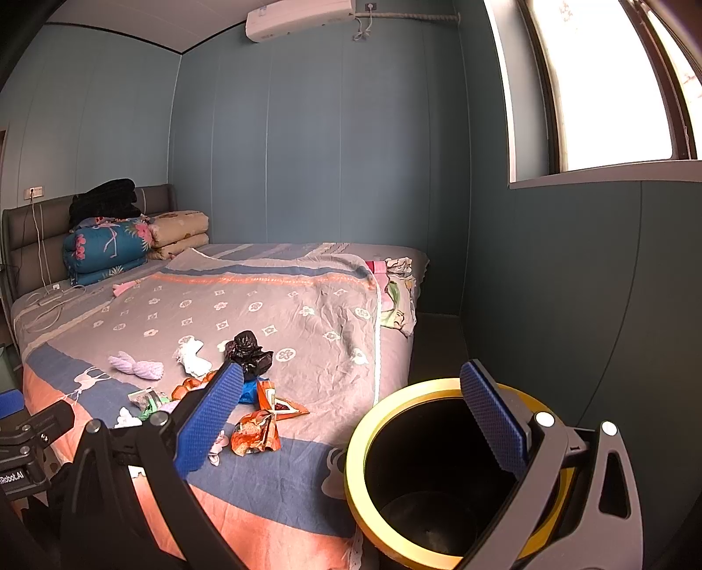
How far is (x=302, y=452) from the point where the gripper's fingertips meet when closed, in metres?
0.265

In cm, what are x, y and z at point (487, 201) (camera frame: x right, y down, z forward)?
(65.6, -40.7, 116.0)

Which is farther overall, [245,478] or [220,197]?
[220,197]

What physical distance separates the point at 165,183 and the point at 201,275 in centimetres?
199.2

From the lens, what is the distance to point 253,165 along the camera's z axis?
1.910 m

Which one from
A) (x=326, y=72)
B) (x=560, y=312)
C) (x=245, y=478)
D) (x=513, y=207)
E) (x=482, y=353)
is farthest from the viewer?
(x=326, y=72)

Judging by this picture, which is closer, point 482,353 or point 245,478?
point 245,478

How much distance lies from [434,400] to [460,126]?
174.5 centimetres

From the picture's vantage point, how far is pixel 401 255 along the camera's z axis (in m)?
1.549

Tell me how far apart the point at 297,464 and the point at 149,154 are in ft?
9.660

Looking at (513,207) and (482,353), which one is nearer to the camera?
(513,207)

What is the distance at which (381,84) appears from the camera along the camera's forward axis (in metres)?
1.494

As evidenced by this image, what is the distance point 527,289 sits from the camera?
65.7 centimetres

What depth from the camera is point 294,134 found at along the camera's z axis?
5.761 ft

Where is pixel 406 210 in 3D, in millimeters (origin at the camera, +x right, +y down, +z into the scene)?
(353, -495, 1728)

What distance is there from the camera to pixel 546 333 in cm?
51.0

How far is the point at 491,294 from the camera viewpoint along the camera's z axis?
41.33 inches

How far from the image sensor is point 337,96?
1.595m

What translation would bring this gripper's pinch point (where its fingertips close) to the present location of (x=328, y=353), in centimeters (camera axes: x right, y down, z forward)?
(-5.3, 10.9, 43.2)

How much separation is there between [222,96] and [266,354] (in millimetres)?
2463

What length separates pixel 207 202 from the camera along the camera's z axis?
2.111 m

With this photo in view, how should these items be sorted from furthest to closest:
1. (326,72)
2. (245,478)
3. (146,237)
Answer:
(326,72), (146,237), (245,478)

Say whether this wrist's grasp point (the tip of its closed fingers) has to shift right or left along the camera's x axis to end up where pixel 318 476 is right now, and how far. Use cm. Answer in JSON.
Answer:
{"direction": "left", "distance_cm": 4.4}

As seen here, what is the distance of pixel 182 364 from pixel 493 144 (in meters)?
1.366

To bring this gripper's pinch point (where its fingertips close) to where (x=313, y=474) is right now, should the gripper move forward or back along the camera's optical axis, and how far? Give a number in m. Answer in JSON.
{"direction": "forward", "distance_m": 0.143}

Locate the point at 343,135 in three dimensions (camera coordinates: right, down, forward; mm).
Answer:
(-67, -1040, 1678)

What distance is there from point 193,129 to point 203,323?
7.606 feet
